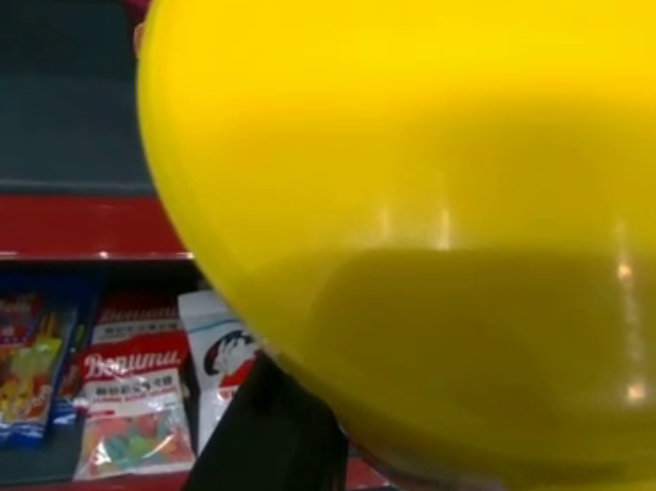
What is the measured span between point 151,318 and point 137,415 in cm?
14.2

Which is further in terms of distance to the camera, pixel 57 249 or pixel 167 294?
pixel 167 294

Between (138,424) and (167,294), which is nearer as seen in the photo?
(138,424)

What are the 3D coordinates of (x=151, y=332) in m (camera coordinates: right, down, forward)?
(-0.221, 0.113, 0.776)

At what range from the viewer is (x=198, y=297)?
781mm

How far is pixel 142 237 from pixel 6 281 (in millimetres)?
508

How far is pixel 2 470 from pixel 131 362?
16.6 centimetres

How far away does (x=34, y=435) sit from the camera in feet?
2.259

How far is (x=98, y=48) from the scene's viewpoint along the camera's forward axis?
53.3 centimetres

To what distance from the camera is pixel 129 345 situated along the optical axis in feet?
2.479

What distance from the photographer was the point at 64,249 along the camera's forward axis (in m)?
0.400

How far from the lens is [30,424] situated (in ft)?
2.269

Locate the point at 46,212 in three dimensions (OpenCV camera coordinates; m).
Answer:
(-0.174, -0.020, 0.394)

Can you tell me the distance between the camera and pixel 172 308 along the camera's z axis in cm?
82.2

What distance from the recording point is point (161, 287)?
0.863 m

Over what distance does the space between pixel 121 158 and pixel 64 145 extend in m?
0.041

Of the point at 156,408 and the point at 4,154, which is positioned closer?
the point at 4,154

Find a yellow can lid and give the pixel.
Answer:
[557, 209]
